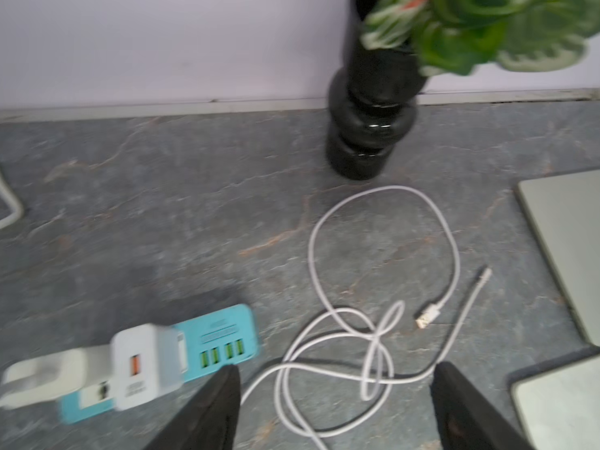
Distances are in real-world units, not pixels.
Distance from the spot at [338, 246] to the spot at [16, 419]? Roughly is fine.
About 331 mm
State how much farther from the camera the spot at [338, 246] is than the spot at [128, 363]. Roughly is fine.
About 118 mm
Which lies at a shorter distance from the camera: the spot at [47, 145] or the spot at [16, 419]?
The spot at [16, 419]
Estimate the real-world distance between the spot at [128, 363] and the spot at [359, 321]. Roughly is fine.
About 211 mm
